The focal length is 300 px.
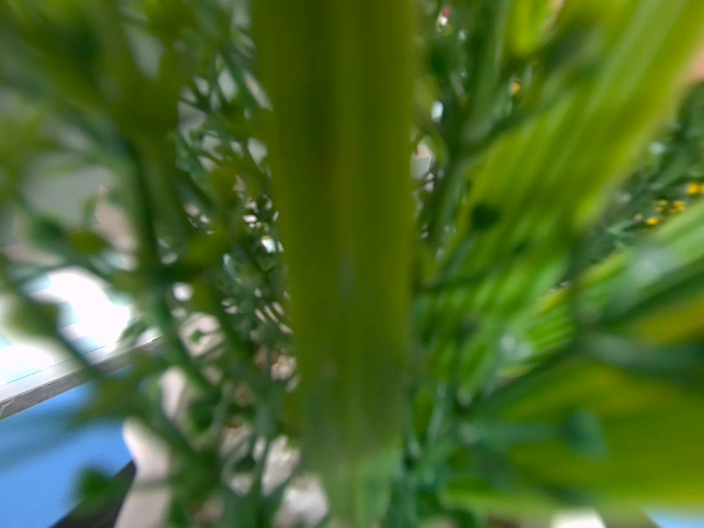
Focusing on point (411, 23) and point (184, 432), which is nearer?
point (411, 23)

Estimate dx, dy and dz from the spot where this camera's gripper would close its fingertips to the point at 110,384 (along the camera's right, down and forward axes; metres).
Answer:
(-0.048, -0.026, -0.038)

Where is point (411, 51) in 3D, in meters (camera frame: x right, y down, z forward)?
(0.007, -0.023, 0.033)

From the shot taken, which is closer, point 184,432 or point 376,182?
point 376,182

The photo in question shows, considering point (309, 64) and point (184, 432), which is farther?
point (184, 432)

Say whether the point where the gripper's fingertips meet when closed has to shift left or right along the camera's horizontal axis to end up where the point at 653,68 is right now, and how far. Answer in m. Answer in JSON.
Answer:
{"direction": "right", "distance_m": 0.045}

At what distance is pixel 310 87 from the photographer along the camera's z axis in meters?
0.03

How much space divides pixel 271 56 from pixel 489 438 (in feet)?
0.27

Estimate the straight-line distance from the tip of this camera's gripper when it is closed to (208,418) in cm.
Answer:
4.6

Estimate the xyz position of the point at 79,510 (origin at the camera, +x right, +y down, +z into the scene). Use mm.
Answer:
(-63, 53, 69)

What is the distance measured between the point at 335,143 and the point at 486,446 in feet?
0.26

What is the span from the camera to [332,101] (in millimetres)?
34

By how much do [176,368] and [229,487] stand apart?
47mm

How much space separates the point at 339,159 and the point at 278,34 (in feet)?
0.04

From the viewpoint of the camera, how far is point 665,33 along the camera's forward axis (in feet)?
0.14

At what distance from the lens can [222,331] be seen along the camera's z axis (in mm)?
66

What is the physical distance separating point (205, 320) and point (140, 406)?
0.062ft

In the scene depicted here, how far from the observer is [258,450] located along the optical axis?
0.244 ft

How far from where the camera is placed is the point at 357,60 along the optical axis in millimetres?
33

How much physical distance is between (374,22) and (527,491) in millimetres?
88

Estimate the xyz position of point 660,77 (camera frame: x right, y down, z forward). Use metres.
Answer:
(0.045, -0.026, 0.043)

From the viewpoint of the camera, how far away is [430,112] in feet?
0.16

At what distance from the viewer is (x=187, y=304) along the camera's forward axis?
0.06m

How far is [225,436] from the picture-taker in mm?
84
